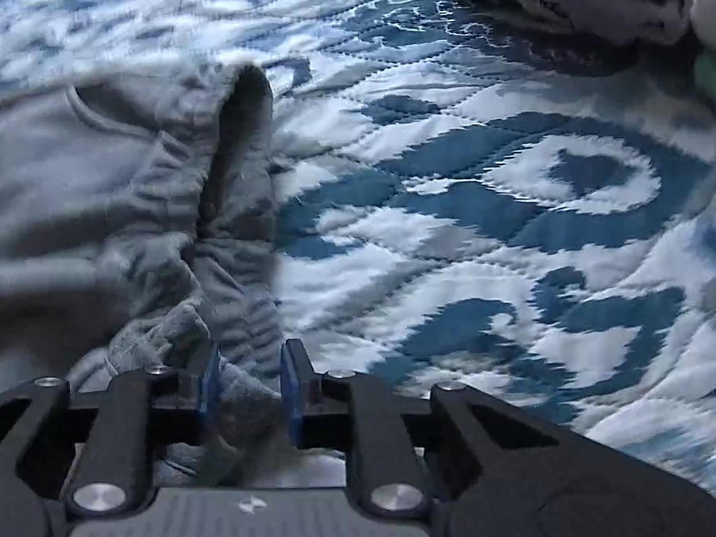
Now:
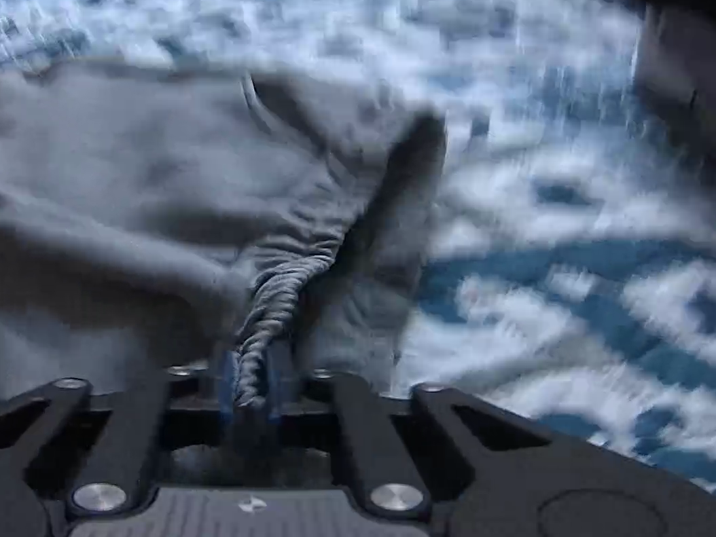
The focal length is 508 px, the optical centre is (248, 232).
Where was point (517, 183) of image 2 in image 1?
[349, 113]
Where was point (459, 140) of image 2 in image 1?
[283, 89]
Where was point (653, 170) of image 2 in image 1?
[482, 67]
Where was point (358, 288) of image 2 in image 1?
[219, 249]
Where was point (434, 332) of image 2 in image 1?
[305, 270]
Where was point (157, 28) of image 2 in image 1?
out of view
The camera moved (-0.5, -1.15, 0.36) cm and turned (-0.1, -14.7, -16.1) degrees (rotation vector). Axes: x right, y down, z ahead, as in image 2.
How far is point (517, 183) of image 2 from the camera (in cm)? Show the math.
Match in image 1: (349, 113)
Lens distortion: too large to triangulate
Depth ~ 23.2 cm
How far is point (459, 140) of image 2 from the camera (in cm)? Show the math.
Match in image 1: (283, 89)
Lens distortion: too large to triangulate
Depth ~ 26.3 cm
